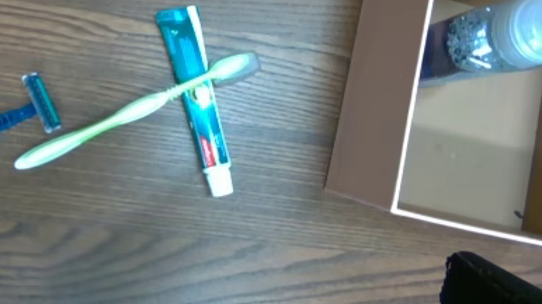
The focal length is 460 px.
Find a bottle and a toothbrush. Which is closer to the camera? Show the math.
Bottle: at (510, 35), depth ≈ 25.6 cm
Toothbrush: at (236, 67), depth ≈ 33.9 cm
Depths: 25.6 < 33.9
Answer: bottle
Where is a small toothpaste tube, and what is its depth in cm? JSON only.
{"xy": [176, 20], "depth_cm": 34.9}
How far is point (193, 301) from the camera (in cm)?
34.4
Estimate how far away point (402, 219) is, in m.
0.375
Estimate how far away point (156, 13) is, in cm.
34.8
